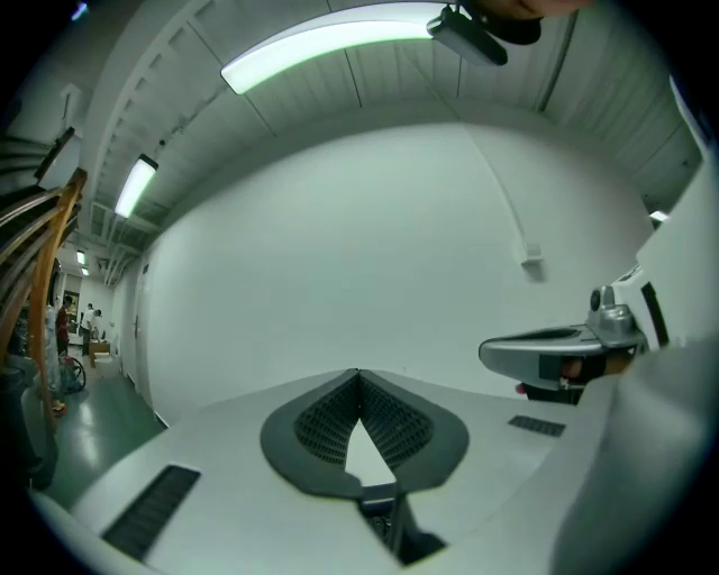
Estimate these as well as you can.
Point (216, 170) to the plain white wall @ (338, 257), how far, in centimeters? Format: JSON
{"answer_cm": 180.6}
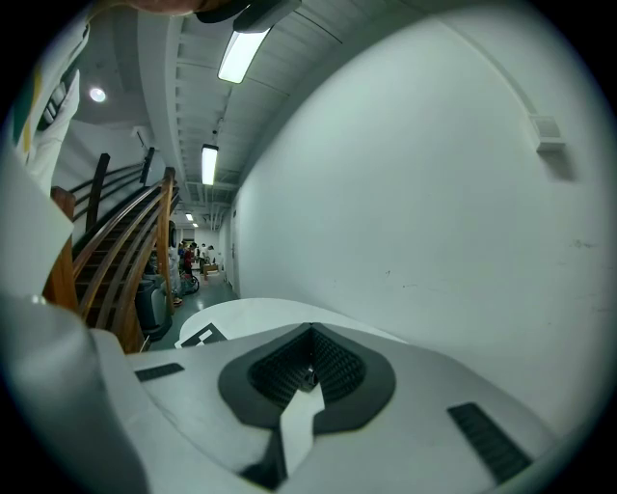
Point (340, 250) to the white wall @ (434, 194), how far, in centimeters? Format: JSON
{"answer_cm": 40.5}
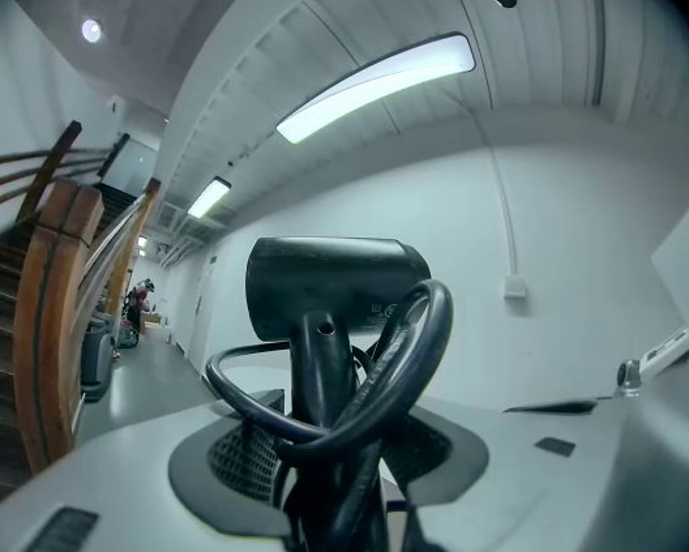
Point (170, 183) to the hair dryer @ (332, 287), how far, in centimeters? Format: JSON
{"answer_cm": 344.7}
